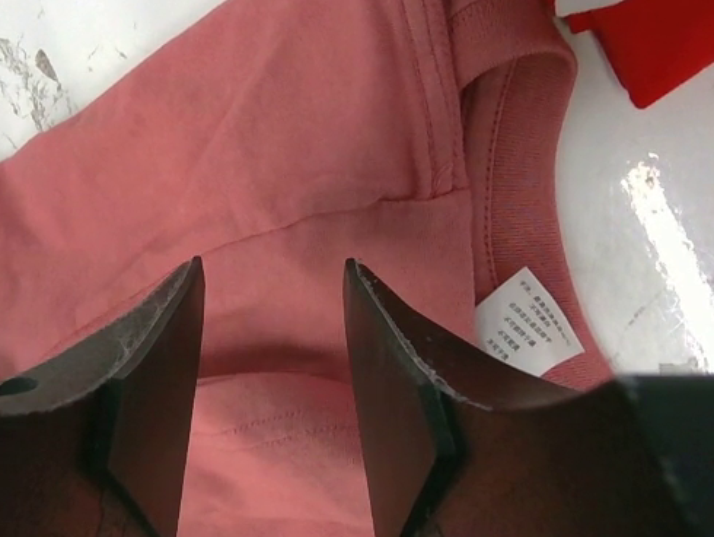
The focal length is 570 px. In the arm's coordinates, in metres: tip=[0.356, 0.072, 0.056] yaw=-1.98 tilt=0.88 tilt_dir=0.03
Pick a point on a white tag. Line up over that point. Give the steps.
White tag: at (523, 327)
Spot straight below the gripper: (308, 260)
Gap right in the image ≈ 0.059 m
Gap up in the image ≈ -0.015 m
Image right, in the arm's axes = (cos(yaw), sin(yaw)) = (cos(-1.98), sin(-1.98)) = (-0.398, -0.917)
Image up, in the arm's axes = (-sin(yaw), cos(yaw)) = (0.917, -0.398)
Move = gap right × image right + gap up × image up = 0.059 × (-0.398, -0.917) + (-0.015) × (0.917, -0.398) = (-0.037, -0.048) m
Goal = tip + move = (0.356, 0.072) + (-0.037, -0.048) = (0.319, 0.024) m
Length of the move = √((-0.037)² + (-0.048)²) = 0.061 m
Lined up before moving (within 0.02 m)? 0.061 ≥ 0.02, so no
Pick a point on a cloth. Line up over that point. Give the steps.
Cloth: at (365, 108)
Spot straight below the gripper: (308, 260)
Gap right in the image ≈ 0.018 m
Gap up in the image ≈ 0.044 m
Image right, in the arm's axes = (cos(yaw), sin(yaw)) = (cos(-1.98), sin(-1.98)) = (-0.398, -0.917)
Image up, in the arm's axes = (-sin(yaw), cos(yaw)) = (0.917, -0.398)
Move = gap right × image right + gap up × image up = 0.018 × (-0.398, -0.917) + 0.044 × (0.917, -0.398) = (0.033, -0.034) m
Goal = tip + move = (0.356, 0.072) + (0.033, -0.034) = (0.389, 0.038) m
Length of the move = √(0.033² + (-0.034)²) = 0.047 m
Lined up before moving (within 0.02 m)? 0.047 ≥ 0.02, so no
